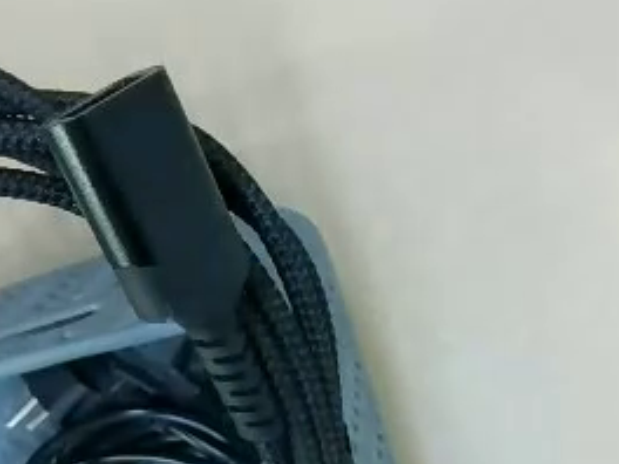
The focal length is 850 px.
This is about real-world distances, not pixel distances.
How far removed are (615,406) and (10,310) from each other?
25.0cm

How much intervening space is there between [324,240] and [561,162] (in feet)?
0.317

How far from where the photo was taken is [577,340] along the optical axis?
13.28 inches

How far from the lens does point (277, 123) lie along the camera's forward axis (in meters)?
0.321

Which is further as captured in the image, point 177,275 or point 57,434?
point 57,434

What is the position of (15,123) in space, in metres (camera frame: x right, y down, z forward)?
(-0.043, -0.017, 0.120)

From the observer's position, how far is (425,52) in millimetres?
308

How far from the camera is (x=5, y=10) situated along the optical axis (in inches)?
12.39

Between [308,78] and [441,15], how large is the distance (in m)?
0.055

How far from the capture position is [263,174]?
1.076 ft

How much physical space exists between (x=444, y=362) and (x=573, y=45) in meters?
0.137

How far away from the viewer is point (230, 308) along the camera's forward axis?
11.6cm

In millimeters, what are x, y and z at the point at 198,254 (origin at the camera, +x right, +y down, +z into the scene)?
(-15, 3, 112)

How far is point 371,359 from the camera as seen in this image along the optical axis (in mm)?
349

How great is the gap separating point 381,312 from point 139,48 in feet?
0.462

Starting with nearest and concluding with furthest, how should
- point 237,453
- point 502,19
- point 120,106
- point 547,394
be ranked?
point 120,106 → point 502,19 → point 237,453 → point 547,394

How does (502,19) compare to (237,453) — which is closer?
(502,19)

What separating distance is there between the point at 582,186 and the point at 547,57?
5.1 centimetres

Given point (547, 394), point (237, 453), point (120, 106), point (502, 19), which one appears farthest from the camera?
point (547, 394)

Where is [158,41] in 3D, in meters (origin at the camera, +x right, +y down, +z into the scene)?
(-0.055, -0.073, 0.315)

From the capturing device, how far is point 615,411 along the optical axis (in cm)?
34.5

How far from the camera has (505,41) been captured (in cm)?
30.4

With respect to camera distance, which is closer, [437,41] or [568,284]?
[437,41]
